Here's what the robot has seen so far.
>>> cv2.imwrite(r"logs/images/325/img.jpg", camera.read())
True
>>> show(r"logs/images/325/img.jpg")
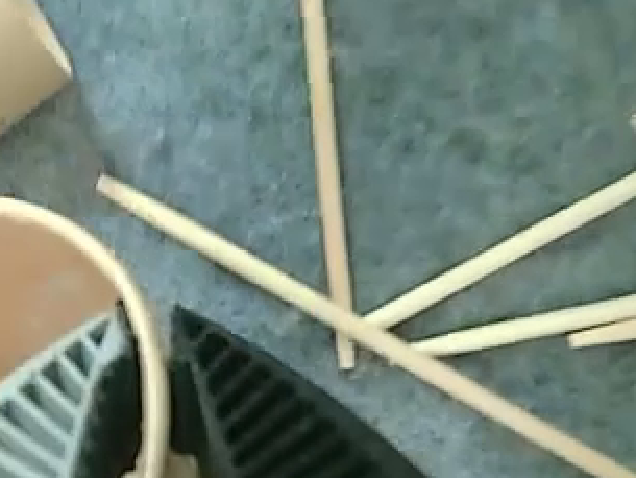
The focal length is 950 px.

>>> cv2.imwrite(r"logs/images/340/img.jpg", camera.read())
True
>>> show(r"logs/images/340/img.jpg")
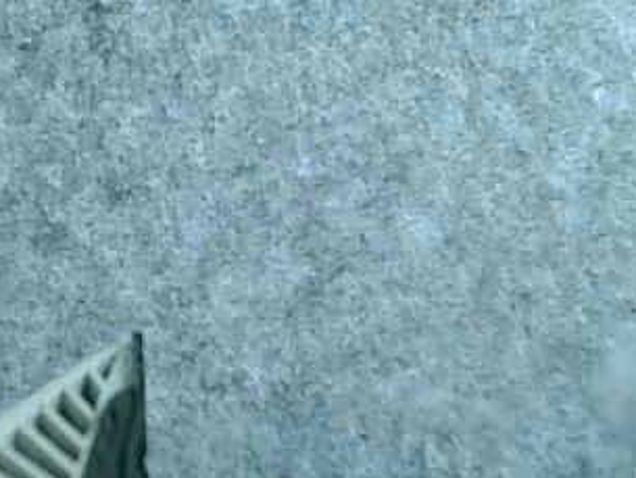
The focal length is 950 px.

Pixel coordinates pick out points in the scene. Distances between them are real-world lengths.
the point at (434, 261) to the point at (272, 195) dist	1.1 in
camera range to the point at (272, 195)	6.3 in
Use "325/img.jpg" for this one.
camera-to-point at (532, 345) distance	10.4 in
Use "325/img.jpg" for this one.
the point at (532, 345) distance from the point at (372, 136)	2.8 in
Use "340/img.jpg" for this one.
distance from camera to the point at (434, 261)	6.3 in
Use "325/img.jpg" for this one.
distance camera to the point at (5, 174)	9.9 in
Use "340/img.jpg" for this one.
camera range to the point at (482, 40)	6.6 in
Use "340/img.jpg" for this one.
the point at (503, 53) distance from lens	6.5 in
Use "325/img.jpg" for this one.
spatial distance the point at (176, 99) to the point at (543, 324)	4.5 in
